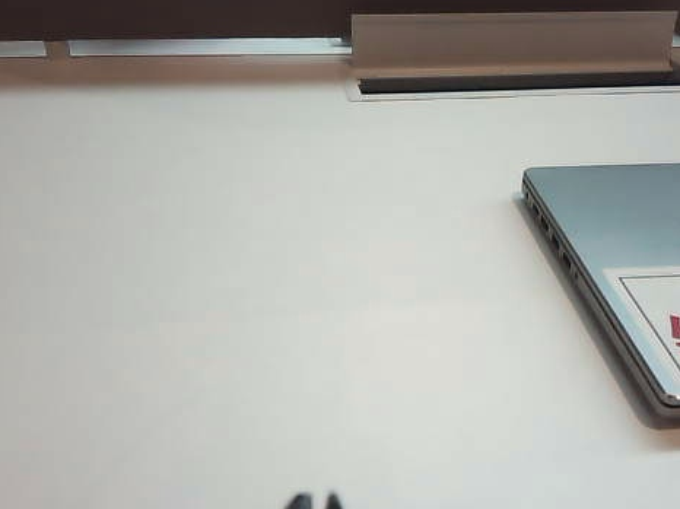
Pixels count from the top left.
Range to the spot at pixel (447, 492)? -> 26.4 cm
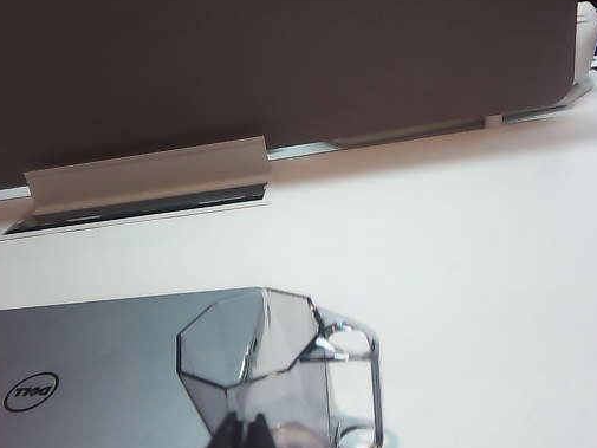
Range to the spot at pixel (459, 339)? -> 39.9 cm
